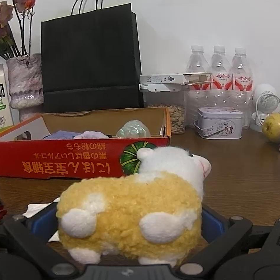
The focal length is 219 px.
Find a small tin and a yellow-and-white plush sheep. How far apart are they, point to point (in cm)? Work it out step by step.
Small tin: at (219, 122), depth ≈ 46.8 cm
Yellow-and-white plush sheep: at (133, 206), depth ≈ 10.9 cm
Gap across the image ≈ 22.7 cm
Depth gap = 46.8 - 10.9 = 35.9 cm
Total distance = sqrt(gap across the image^2 + depth gap^2) = sqrt(22.7^2 + 35.9^2) = 42.5 cm
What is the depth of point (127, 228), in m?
0.103
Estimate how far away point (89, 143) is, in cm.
30.4
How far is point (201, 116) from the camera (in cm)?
48.7
